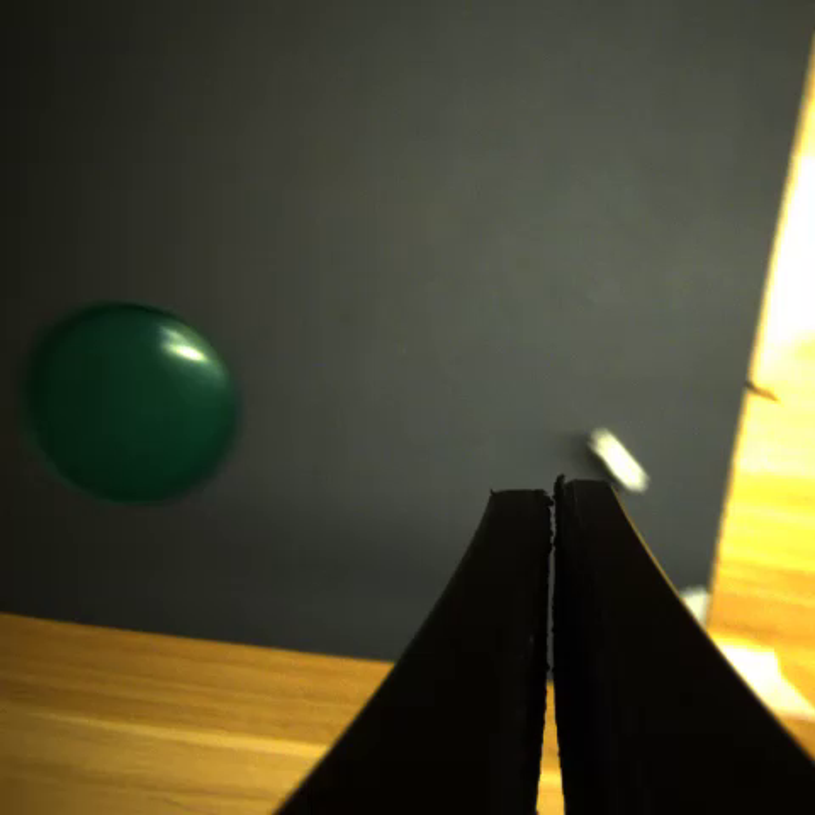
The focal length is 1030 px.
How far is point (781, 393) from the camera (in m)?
0.38
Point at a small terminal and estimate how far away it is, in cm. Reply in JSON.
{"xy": [618, 459], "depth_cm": 36.1}
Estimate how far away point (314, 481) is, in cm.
35.8
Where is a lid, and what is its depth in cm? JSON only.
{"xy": [131, 399], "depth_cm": 34.4}
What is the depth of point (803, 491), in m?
0.38
